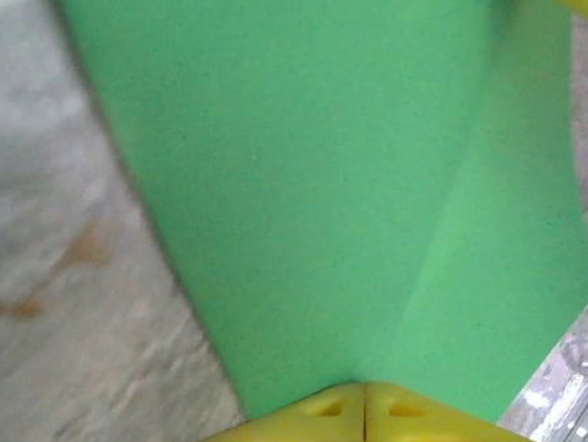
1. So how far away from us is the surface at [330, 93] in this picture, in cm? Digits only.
6.9
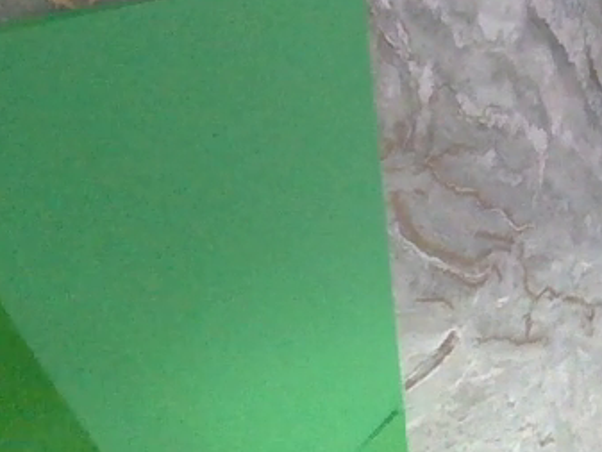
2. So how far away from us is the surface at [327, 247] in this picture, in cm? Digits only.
14.2
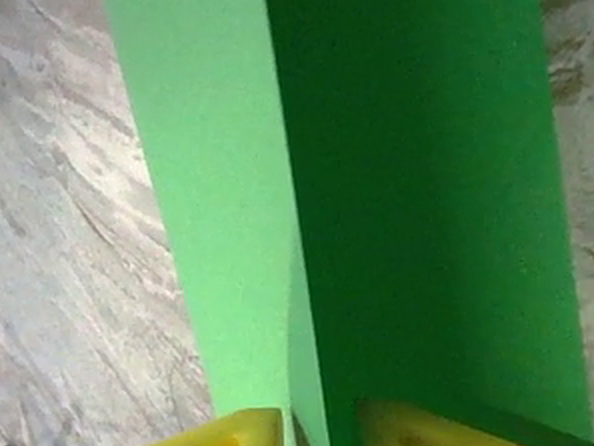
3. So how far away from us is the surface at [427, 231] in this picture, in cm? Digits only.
8.5
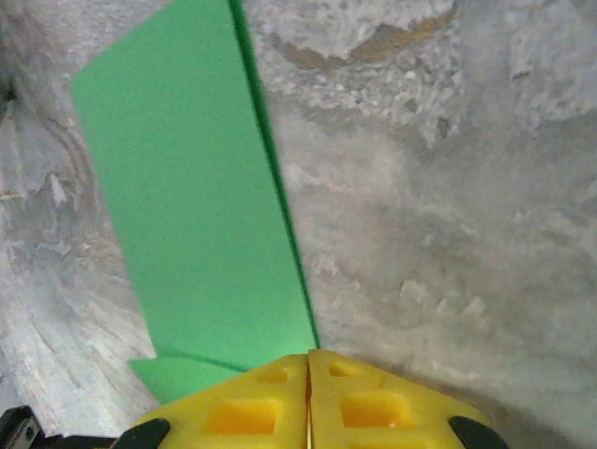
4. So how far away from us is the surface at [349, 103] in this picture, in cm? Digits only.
7.9
